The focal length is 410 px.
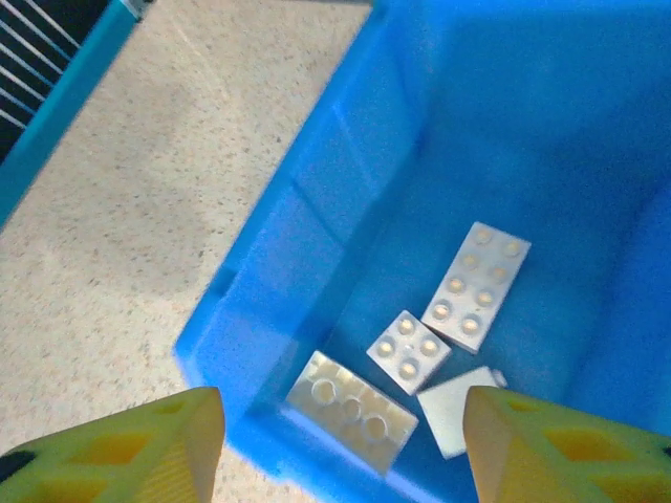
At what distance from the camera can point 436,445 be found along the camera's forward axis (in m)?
0.214

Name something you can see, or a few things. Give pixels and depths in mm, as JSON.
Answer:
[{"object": "low blue plastic tray", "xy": [267, 293], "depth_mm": 179}]

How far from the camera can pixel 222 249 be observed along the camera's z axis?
0.299 m

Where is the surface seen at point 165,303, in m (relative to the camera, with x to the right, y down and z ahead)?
(-0.125, 0.035, 0.298)

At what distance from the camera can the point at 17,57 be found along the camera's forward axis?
41.7 cm

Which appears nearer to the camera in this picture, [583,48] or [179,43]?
[583,48]

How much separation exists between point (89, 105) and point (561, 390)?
0.468 metres

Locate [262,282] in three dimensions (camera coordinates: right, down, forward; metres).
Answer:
(-0.031, 0.011, 0.171)

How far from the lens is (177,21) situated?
0.412 metres

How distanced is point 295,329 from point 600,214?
0.181 meters

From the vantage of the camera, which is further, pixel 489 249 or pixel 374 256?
pixel 374 256

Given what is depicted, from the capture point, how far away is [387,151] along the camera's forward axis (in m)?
0.232

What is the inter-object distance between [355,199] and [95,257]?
0.238 metres

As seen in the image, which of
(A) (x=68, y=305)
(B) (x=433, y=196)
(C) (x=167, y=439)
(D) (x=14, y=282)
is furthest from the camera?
(D) (x=14, y=282)

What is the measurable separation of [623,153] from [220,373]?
0.768 ft

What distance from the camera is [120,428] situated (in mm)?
71

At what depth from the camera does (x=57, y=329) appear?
0.320 metres

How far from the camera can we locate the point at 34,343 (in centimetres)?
32.2
